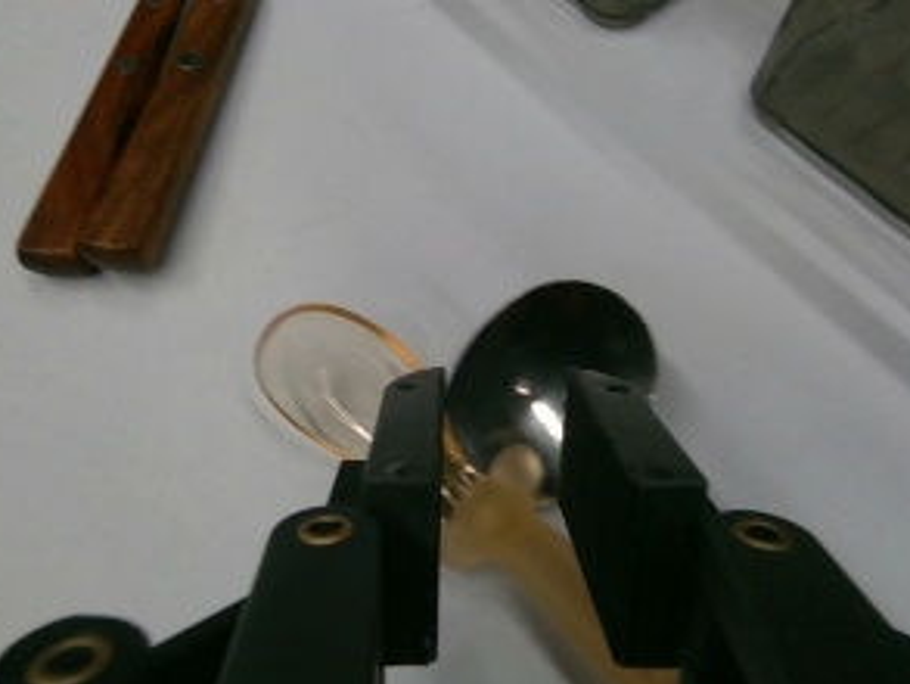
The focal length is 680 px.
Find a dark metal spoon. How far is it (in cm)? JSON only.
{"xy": [566, 328], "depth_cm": 11.1}
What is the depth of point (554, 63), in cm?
18.2
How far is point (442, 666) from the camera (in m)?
0.120
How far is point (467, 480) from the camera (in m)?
0.109
